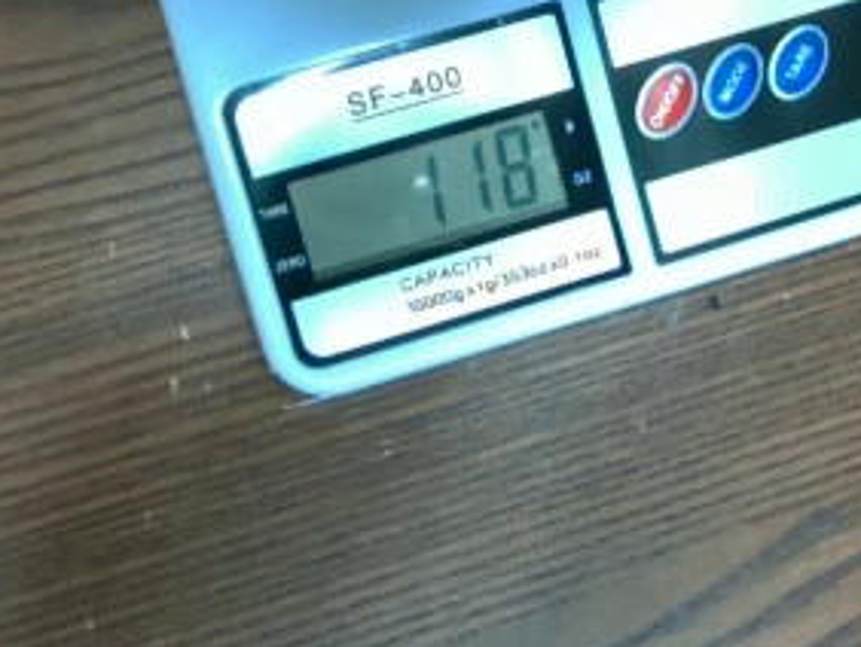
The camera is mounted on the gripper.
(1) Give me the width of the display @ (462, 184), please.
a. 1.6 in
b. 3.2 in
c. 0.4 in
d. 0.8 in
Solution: d
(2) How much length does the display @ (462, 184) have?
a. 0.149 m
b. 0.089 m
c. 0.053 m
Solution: c
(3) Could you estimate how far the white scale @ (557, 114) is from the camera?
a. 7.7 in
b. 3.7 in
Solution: a
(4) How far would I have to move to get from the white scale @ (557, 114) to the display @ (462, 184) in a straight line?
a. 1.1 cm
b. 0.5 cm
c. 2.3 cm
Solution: c
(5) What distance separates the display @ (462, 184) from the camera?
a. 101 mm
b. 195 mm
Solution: b
